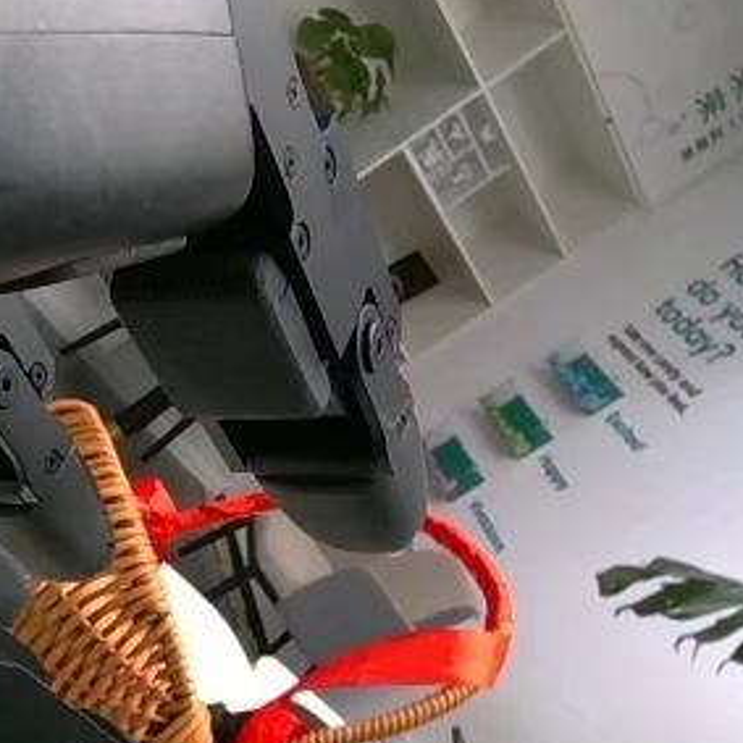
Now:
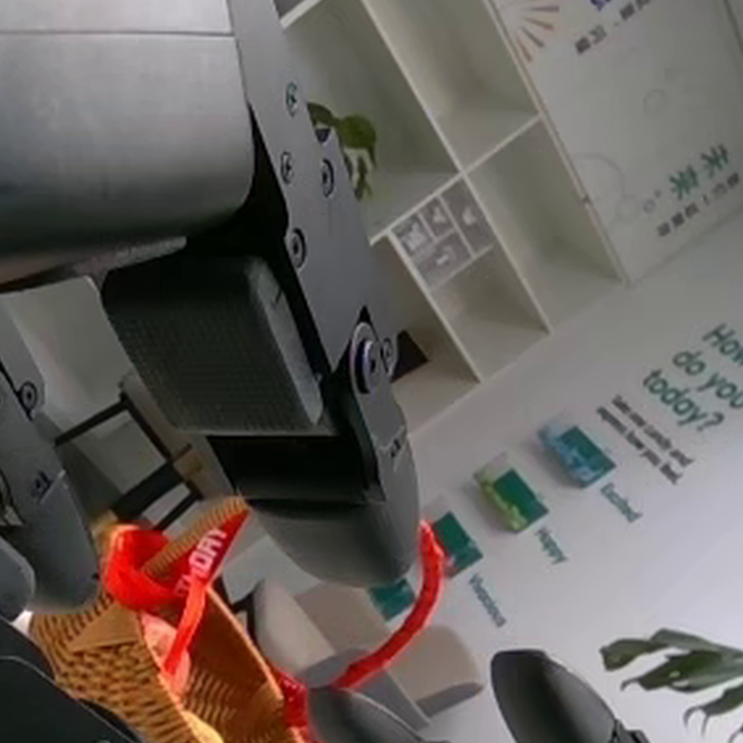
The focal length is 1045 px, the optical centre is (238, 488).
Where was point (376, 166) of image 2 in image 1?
[395, 77]
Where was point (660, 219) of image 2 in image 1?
[683, 142]
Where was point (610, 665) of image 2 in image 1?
[605, 591]
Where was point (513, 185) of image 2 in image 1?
[534, 102]
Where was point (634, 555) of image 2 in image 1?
[635, 484]
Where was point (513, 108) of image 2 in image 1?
[538, 21]
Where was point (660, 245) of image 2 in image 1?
[682, 169]
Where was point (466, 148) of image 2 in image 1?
[487, 62]
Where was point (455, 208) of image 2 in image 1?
[474, 125]
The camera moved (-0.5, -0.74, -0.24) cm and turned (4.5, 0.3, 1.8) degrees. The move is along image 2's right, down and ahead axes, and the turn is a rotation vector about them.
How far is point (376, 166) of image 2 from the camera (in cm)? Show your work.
Same point in image 1: (395, 77)
Lens distortion: small
With the camera's turn undone = (395, 77) rotated by (-4.5, -0.3, -1.8) degrees = (374, 165)
Shift in x = 374 - 376 = -2 px, too small to triangulate
Estimated depth ~ 397.5 cm
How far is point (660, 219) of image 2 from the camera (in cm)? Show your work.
Same point in image 1: (683, 142)
Lens distortion: small
With the camera's turn undone = (683, 142) rotated by (-4.5, -0.3, -1.8) degrees = (657, 218)
Shift in x = 657 - 660 = -3 px, too small to triangulate
Estimated depth ~ 384.6 cm
